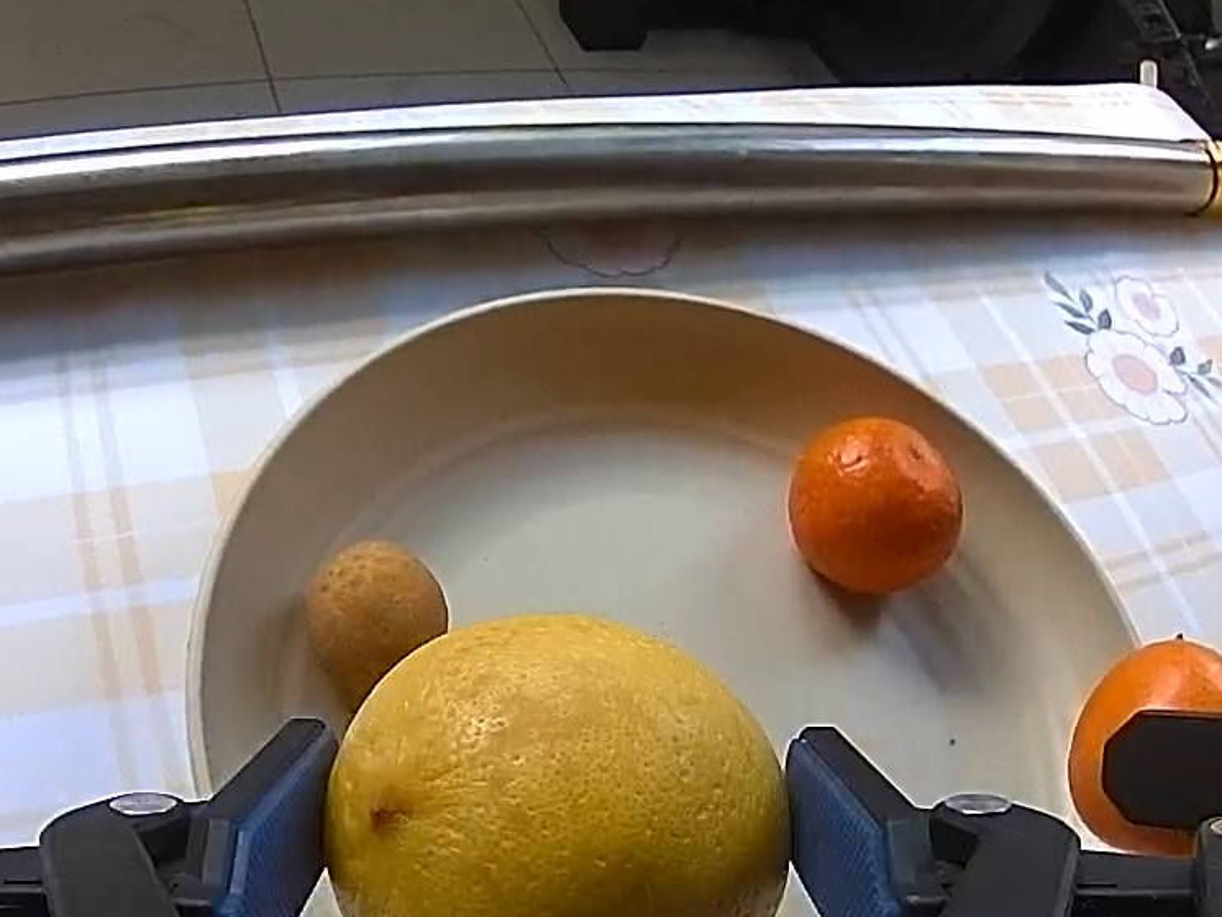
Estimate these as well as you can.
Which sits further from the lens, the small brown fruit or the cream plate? The cream plate.
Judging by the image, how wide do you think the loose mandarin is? 3.8 centimetres.
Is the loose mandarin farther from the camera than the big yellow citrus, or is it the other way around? The loose mandarin.
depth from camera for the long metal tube 28.0 centimetres.
